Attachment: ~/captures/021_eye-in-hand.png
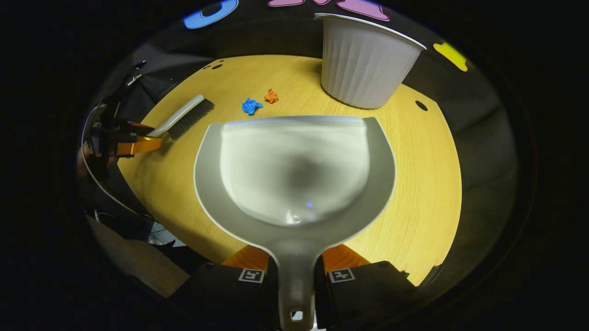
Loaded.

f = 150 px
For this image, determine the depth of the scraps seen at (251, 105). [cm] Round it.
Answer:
About 29 centimetres
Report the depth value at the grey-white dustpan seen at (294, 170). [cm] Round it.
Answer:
About 17 centimetres
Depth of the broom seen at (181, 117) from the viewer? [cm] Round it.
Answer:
About 27 centimetres
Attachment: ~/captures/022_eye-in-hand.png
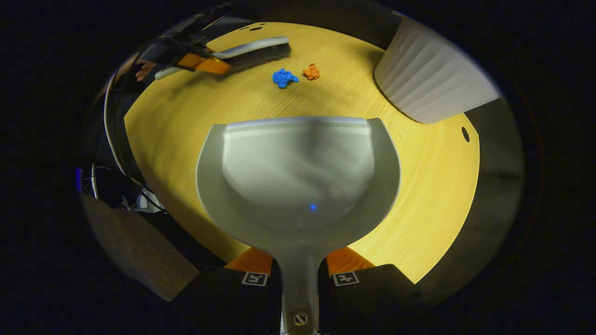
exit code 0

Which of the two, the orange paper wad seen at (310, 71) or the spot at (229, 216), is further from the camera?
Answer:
The orange paper wad seen at (310, 71)
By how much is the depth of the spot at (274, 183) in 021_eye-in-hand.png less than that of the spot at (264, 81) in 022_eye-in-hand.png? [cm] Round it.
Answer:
7 centimetres
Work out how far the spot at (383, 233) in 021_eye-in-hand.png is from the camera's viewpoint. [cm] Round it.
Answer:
About 20 centimetres
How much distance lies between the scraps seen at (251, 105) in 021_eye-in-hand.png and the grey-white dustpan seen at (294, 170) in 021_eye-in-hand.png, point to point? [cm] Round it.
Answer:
About 22 centimetres
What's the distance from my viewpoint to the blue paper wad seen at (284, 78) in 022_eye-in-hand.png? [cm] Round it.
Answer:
About 22 centimetres
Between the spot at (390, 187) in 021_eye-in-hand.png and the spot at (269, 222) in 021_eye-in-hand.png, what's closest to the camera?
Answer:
The spot at (390, 187) in 021_eye-in-hand.png
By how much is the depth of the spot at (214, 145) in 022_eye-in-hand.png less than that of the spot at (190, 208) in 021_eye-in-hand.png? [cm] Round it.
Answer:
7 centimetres
